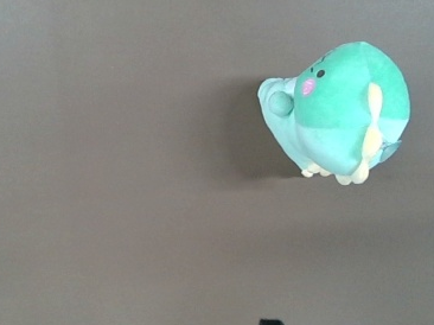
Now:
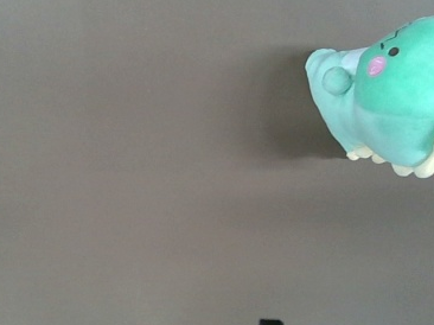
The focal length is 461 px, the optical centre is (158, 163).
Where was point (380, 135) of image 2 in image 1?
[317, 148]
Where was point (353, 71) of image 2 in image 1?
[293, 94]
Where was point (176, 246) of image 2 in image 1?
[151, 268]
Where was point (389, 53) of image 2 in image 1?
[317, 75]
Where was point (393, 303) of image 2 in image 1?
[362, 314]
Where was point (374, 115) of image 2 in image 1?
[310, 130]
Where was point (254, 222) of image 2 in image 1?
[223, 241]
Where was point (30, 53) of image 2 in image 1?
[8, 94]
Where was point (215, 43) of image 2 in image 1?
[175, 77]
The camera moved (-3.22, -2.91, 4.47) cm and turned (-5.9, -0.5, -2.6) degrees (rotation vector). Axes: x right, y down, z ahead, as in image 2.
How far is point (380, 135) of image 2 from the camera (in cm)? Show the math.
Same point in image 1: (317, 148)
Lens distortion: small
With the camera's turn undone = (317, 148) rotated by (5.9, 0.5, 2.6) degrees = (324, 107)
Disparity in x = 324 - 380 = -56 px
Pixels from centre = 324 - 158 = 166 px
Depth = (focal length * move right - pixels from centre * move ahead) / disparity = (461 * (-3.22) - 166 * 4.47) / (-56) = (-1484.42 - 742.02) / (-56) = -2226.44 / (-56) = 39.8 cm
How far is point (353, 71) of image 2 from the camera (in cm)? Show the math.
Same point in image 1: (293, 94)
Lens distortion: small
With the camera's turn undone = (293, 94) rotated by (5.9, 0.5, 2.6) degrees = (304, 51)
Disparity in x = 304 - 353 = -49 px
Pixels from centre = 304 - 158 = 146 px
Depth = (focal length * move right - pixels from centre * move ahead) / disparity = (461 * (-3.22) - 146 * 4.47) / (-49) = (-1484.42 - 652.62) / (-49) = -2137.04 / (-49) = 43.6 cm
